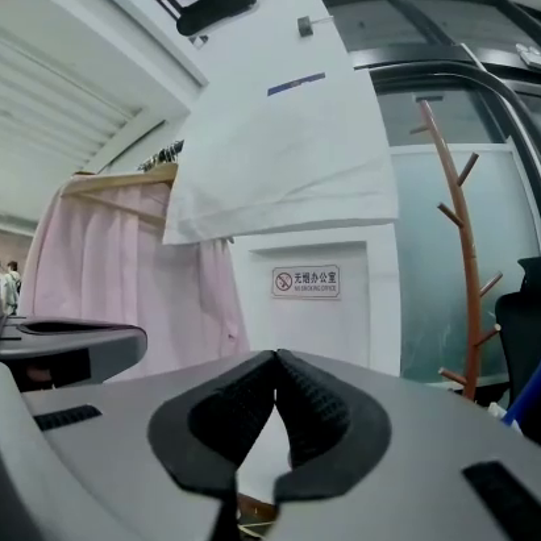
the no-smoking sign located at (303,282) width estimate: 12.1 cm
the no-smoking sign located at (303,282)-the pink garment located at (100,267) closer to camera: The pink garment
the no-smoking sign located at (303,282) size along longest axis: 25.3 cm
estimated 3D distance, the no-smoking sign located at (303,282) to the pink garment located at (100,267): 58.2 cm
